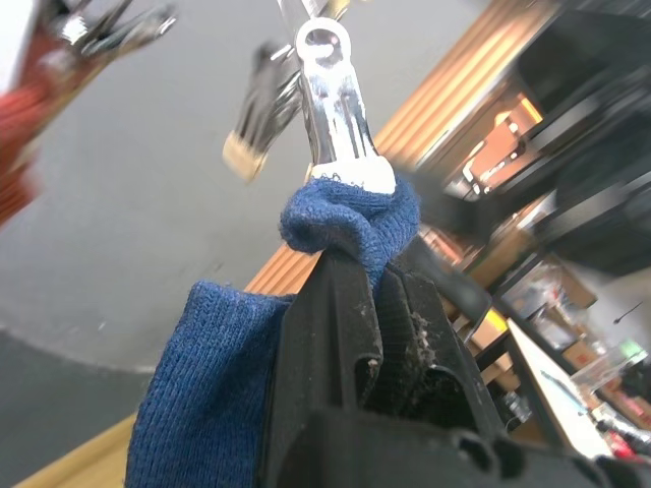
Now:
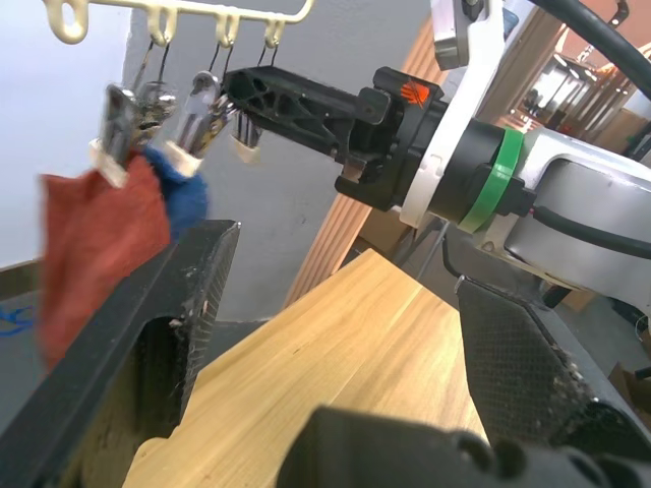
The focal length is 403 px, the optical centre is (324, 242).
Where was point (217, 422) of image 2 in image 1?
out of view
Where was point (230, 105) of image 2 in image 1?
moved
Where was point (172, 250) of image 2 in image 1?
on the gripper
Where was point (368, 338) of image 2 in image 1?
hidden
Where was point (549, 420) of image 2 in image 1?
on the gripper
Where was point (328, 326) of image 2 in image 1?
hidden
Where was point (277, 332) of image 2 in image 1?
hidden
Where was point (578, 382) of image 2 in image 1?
on the gripper
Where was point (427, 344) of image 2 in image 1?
hidden
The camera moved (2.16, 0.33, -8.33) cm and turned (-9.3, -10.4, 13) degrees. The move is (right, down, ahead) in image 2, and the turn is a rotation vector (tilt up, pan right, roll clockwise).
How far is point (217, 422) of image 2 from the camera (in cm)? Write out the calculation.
In image 1: out of view, so can't triangulate
Estimated depth ≈ 33.7 cm
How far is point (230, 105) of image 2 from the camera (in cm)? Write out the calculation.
In image 1: it moved, so can't triangulate
Estimated depth ≈ 16.0 cm
